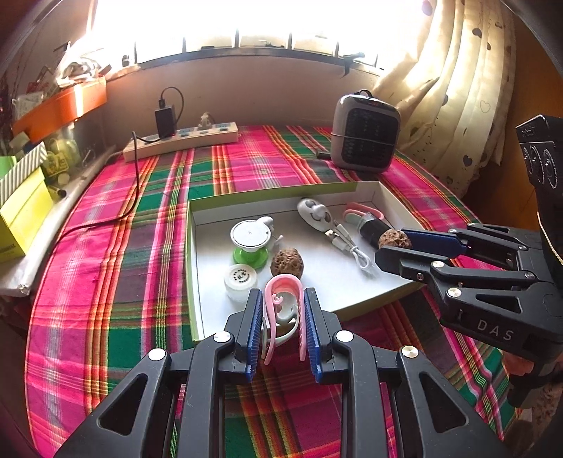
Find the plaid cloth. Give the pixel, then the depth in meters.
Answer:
[106,282], 0.167 meters

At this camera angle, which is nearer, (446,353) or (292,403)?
(292,403)

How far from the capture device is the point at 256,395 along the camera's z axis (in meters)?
0.122

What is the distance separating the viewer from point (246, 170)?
32.4 cm

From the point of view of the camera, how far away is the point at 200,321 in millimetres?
149

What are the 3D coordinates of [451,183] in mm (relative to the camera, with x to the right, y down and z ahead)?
(747, -248, 713)

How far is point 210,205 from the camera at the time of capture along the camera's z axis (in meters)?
0.217

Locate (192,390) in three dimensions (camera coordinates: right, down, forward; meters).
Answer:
(-0.027, 0.045, 0.050)

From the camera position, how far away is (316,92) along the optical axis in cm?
49.9

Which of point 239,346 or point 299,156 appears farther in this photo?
point 299,156

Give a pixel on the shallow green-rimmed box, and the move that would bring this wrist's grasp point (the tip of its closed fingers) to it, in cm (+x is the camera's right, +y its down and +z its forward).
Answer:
(267, 195), offset (-1.5, -8.2, 10.0)

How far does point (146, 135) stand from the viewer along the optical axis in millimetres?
465

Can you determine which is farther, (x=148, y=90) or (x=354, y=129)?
(x=148, y=90)

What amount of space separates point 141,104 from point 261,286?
22.63 inches

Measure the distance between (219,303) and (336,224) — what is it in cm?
15.3

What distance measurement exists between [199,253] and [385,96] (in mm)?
638

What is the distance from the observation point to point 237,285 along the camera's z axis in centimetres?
16.1

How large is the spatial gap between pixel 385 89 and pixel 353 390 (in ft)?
2.212

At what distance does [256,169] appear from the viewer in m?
0.328

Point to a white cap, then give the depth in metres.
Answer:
(240, 280), 0.164 metres
